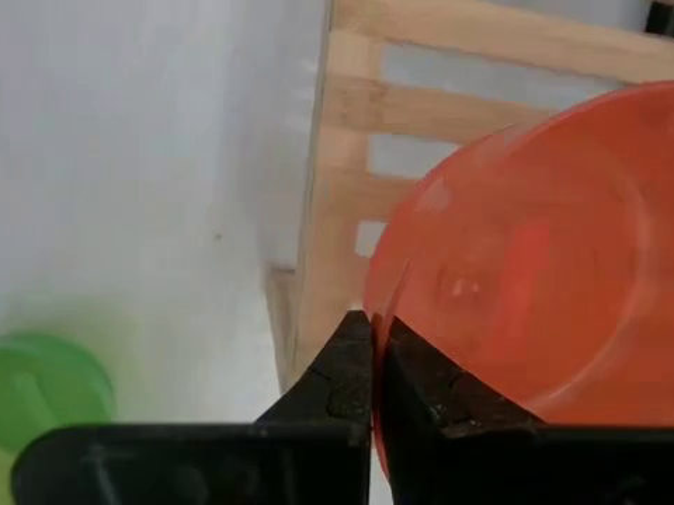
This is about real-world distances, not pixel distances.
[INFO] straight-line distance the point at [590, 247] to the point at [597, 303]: 21 mm
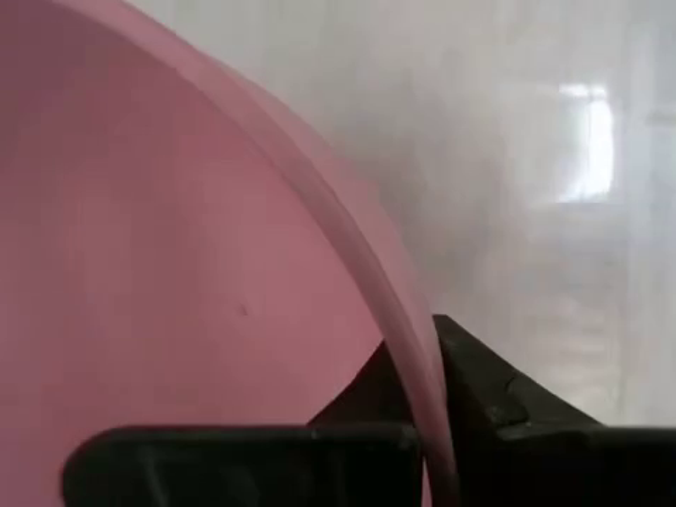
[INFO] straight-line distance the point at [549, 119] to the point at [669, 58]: 43 mm
